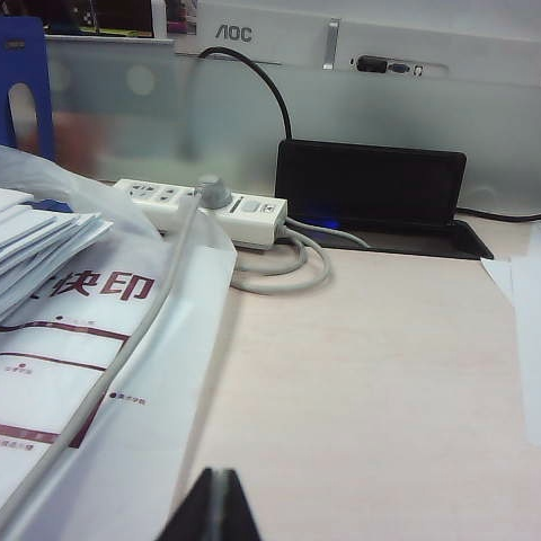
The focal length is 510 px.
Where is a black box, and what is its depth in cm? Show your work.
Pixel: (371, 187)
Endpoints: (275, 190), (455, 204)
Size in the image = sqrt((455 - 275)^2 + (204 - 190)^2) = 181 px
Real size: about 22.6 cm
Depth = focal length * real size / size in the image = 510 * 22.6 / 181 = 63.7 cm
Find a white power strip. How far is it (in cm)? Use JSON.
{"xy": [255, 227], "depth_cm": 50.7}
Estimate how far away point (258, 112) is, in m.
0.632
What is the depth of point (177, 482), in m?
0.271
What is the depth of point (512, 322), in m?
0.446
